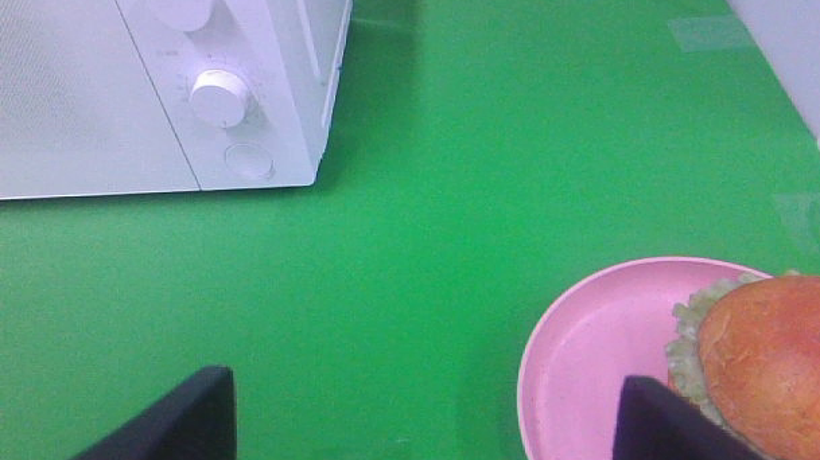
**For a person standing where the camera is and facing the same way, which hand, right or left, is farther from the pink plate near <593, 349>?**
left

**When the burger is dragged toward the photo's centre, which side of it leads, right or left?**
left

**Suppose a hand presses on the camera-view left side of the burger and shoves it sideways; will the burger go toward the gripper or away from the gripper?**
away from the gripper

